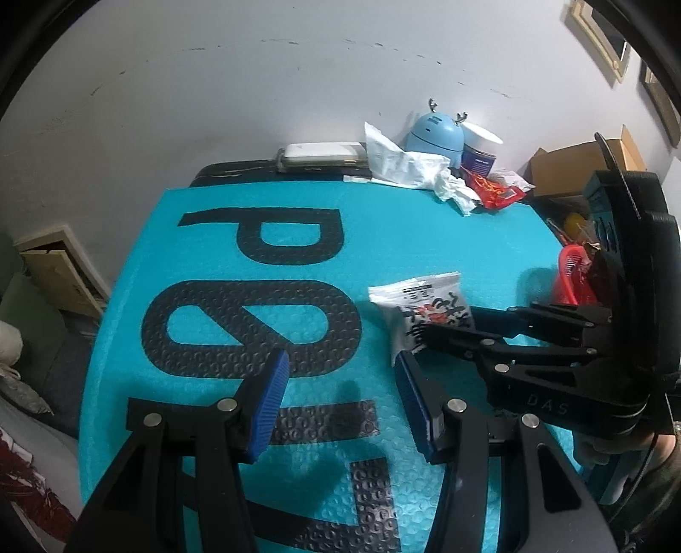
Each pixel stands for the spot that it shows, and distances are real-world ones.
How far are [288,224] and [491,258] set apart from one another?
22.8 cm

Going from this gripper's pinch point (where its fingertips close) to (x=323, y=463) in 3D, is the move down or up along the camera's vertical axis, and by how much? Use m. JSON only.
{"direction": "down", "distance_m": 0.070}

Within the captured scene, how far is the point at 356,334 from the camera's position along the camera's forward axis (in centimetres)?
18.8

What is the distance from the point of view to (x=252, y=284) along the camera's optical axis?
0.203 m

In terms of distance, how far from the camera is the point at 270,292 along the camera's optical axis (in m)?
0.201

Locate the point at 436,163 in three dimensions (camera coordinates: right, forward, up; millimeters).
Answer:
(131, 307, 167)

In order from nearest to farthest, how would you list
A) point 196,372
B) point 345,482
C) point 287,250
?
point 345,482
point 196,372
point 287,250

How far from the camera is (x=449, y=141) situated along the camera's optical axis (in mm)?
302

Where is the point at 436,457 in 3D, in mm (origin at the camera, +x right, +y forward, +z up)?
(29, 61, -50)

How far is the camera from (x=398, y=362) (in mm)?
111

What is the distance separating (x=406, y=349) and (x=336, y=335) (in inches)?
1.99

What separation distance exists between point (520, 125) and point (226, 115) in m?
0.511

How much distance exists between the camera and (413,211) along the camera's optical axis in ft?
0.965

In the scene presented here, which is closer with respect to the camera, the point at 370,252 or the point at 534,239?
the point at 370,252

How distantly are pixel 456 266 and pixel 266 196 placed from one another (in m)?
0.221

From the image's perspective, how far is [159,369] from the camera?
0.146 m

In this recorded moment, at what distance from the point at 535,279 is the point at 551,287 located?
31 mm

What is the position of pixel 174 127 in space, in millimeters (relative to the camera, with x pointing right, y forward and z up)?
(-257, 292, 251)

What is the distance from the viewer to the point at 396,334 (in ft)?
0.587

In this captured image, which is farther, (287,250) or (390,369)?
(287,250)

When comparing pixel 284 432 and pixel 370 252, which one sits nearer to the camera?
pixel 284 432

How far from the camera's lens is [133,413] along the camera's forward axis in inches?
4.74

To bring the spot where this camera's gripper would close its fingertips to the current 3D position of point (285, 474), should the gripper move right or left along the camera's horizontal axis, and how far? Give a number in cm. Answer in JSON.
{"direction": "left", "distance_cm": 3.1}

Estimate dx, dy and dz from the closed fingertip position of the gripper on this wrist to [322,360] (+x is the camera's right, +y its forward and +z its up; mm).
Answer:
(-11, 42, -14)

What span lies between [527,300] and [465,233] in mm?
109

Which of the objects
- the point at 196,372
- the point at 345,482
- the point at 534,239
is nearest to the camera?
the point at 345,482

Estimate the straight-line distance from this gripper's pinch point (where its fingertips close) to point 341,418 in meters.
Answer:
0.050
